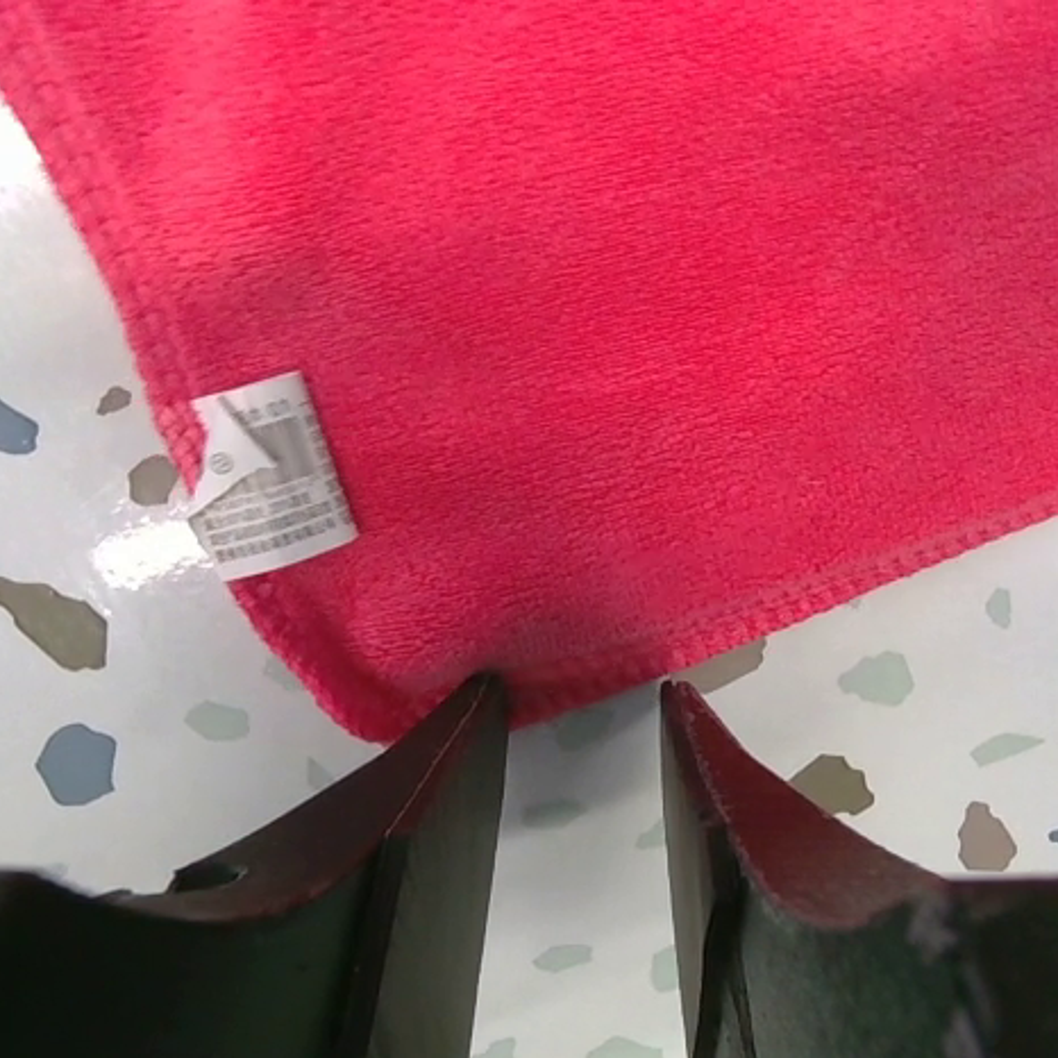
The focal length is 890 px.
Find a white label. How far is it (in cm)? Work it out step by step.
Position in the image: (266, 505)
Edges: (226, 392), (286, 563)
Size in pixels = √((286 - 226)² + (563 - 392)²) = 181 px
True size ≈ 2.6 cm
Depth = focal length × true size / size in pixels = 890 × 2.6 / 181 = 12.8 cm
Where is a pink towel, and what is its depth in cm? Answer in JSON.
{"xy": [695, 316], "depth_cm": 13.0}
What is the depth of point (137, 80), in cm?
10.9
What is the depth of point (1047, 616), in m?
0.166
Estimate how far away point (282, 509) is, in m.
0.127
